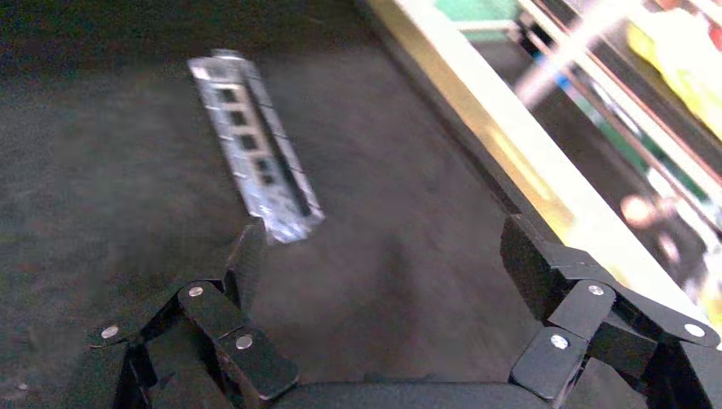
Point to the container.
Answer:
[247, 141]

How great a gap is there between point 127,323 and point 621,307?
133 mm

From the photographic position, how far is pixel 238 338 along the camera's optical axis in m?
0.088

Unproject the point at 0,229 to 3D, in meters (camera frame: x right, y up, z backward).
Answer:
(-0.159, -0.009, -0.162)

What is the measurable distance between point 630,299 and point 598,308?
0.014m

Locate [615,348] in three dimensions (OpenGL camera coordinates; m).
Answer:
(0.069, -0.038, -0.100)

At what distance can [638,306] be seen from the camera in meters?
0.099

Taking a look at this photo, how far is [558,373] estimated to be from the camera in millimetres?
75

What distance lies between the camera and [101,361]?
0.082m

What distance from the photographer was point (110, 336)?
8.9cm

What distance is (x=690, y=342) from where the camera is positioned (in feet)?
0.287

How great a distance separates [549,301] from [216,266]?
108 mm

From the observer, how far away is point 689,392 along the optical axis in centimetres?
7.9

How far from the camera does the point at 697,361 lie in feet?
0.265
